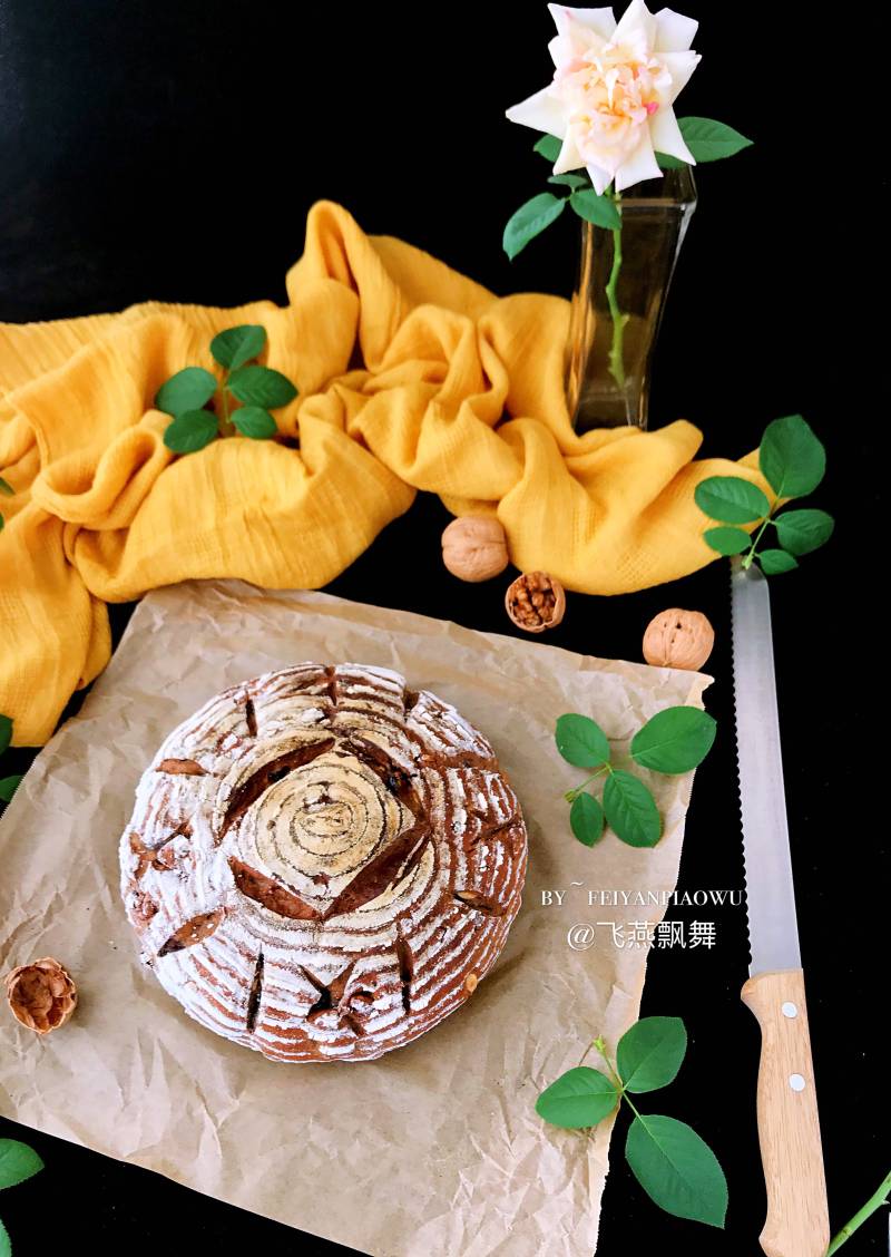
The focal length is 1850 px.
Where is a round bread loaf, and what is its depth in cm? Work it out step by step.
Pixel: (324, 864)
Edge pixels: (150, 965), (495, 754)
Apparent size = sqrt((495 - 150)**2 + (965 - 754)**2) = 404 px
True size ~ 20.6 cm
Depth = focal length * true size / apparent size = 1850 * 20.6 / 404 = 94.3 cm
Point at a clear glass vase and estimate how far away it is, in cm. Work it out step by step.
Pixel: (624, 302)
Edge pixels: (586, 430), (666, 171)
Apparent size = sqrt((666 - 586)**2 + (430 - 171)**2) = 271 px
True size ~ 15.5 cm
Depth = focal length * true size / apparent size = 1850 * 15.5 / 271 = 105.8 cm
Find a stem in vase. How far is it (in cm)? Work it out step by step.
Pixel: (614, 305)
Edge pixels: (616, 193), (618, 386)
Apparent size = sqrt((618 - 616)**2 + (386 - 193)**2) = 193 px
True size ~ 11.3 cm
Depth = focal length * true size / apparent size = 1850 * 11.3 / 193 = 108.3 cm
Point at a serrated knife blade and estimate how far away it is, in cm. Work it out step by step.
Pixel: (761, 779)
Edge pixels: (737, 561), (775, 968)
Apparent size = sqrt((775 - 737)**2 + (968 - 561)**2) = 409 px
True size ~ 22.3 cm
Depth = focal length * true size / apparent size = 1850 * 22.3 / 409 = 100.9 cm
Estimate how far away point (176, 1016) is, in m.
0.974
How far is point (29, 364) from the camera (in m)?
1.136
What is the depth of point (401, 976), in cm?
93.1
